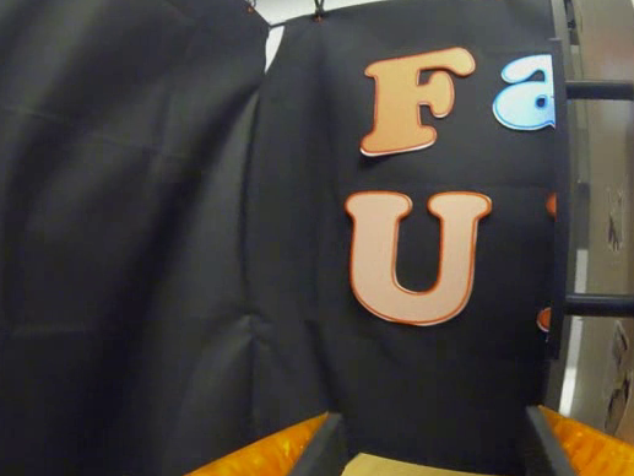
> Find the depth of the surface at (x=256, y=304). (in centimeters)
85.3
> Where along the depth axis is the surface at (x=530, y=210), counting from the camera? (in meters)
0.700
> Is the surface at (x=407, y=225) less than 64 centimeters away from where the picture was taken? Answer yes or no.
no
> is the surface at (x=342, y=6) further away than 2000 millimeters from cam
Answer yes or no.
no
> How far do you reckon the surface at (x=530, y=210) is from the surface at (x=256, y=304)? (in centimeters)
62.6
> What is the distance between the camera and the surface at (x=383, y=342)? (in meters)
0.839
